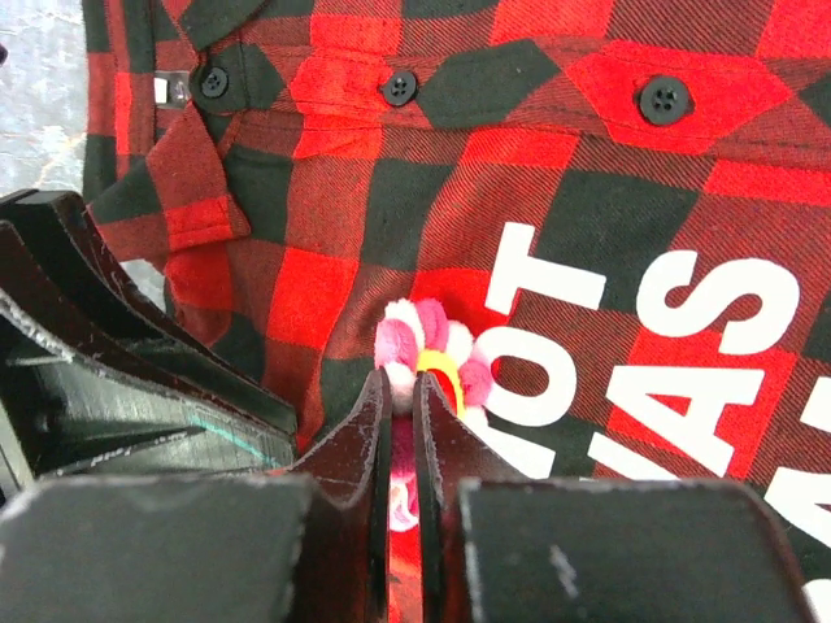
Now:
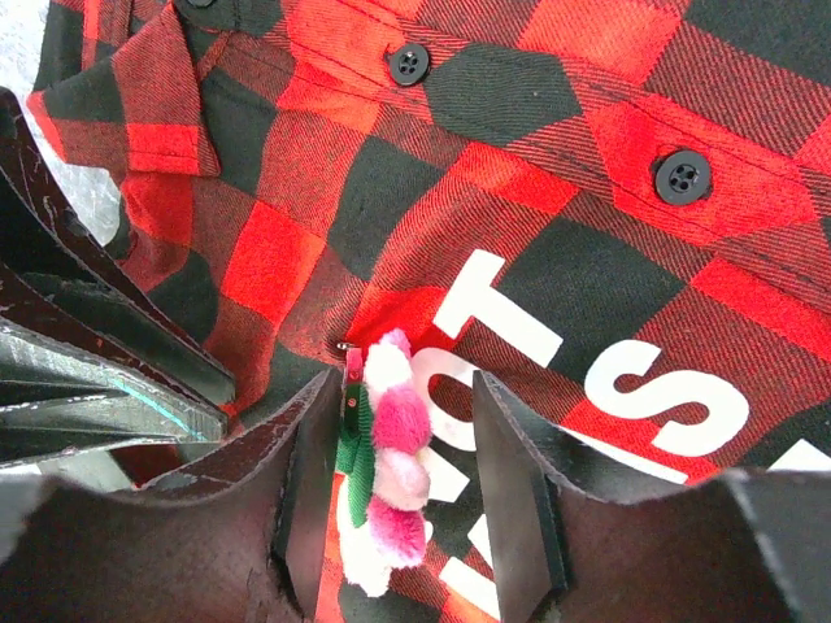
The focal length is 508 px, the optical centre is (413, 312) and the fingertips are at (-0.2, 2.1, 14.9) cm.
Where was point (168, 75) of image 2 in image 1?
[194, 161]
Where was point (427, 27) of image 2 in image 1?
[408, 56]
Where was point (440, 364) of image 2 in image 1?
[500, 343]
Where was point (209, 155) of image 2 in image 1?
[239, 217]
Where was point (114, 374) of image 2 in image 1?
[192, 408]
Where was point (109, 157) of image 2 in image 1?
[152, 245]
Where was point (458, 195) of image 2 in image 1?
[477, 175]
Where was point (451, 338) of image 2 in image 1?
[504, 314]
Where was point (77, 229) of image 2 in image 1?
[140, 297]
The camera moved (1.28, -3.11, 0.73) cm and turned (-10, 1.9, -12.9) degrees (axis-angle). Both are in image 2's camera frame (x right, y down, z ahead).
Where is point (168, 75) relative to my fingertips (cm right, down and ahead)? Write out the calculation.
Match in image 1: (194, 161)
Lens distortion: small
With the camera's turn undone = (194, 161) rotated by (10, -1.9, 12.9) degrees = (209, 2)
Disparity in y = 2 − 75 = -73 px
Pixels from centre = 2 − 312 = -310 px
Depth = (focal length × move down − pixels from centre × move ahead) ÷ disparity = (508 × (-3.11) − (-310) × 0.73) ÷ (-73) = (-1579.88 − (-226.3)) ÷ (-73) = -1353.58 ÷ (-73) = 18.5 cm
Right of the camera = (x − centre x) × depth ÷ focal length = (168 − 413) × 18.5 ÷ 508 = -8.9 cm
Down from the camera = (y − centre y) × depth ÷ focal length = (75 − 312) × 18.5 ÷ 508 = -8.6 cm
From the fingertips = (right, down, depth) − fingertips = (-8.9, -8.6, 18.5) − (-0.2, 2.1, 14.9) = (-8.7, -10.7, 3.6) cm
Is that point where the fingertips would close? no
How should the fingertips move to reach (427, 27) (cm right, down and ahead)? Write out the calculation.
Match in image 1: (408, 56)
Lens distortion: small
With the camera's turn undone = (408, 56) rotated by (10, -1.9, 12.9) degrees = (464, -62)
Disparity in y = -62 − 27 = -89 px
Pixels from centre = -62 − 312 = -374 px
Depth = (focal length × move down − pixels from centre × move ahead) ÷ disparity = (508 × (-3.11) − (-374) × 0.73) ÷ (-89) = (-1579.88 − (-273.02)) ÷ (-89) = -1306.86 ÷ (-89) = 14.7 cm
Right of the camera = (x − centre x) × depth ÷ focal length = (427 − 413) × 14.7 ÷ 508 = 0.4 cm
Down from the camera = (y − centre y) × depth ÷ focal length = (27 − 312) × 14.7 ÷ 508 = -8.2 cm
From the fingertips = (right, down, depth) − fingertips = (0.4, -8.2, 14.7) − (-0.2, 2.1, 14.9) = (0.6, -10.3, -0.2) cm
Is that point where the fingertips would close? no
